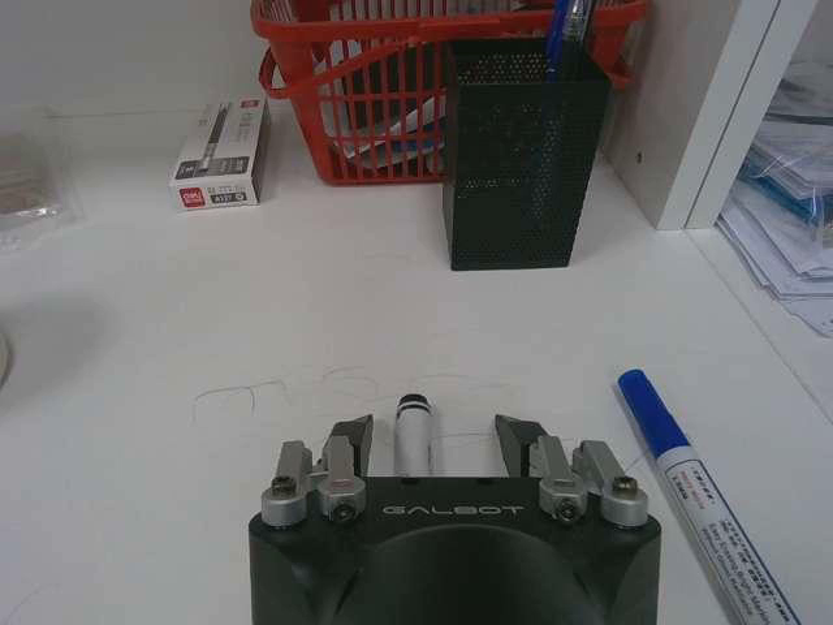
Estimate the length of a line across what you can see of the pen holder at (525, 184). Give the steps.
Actual span: about 13.0 cm
Edge pixels: (524, 268), (528, 38)
Span in the image = sqrt((528 - 524)^2 + (268 - 38)^2) = 230 px
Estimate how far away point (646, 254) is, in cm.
31.6
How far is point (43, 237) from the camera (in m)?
0.346
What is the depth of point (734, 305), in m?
0.282
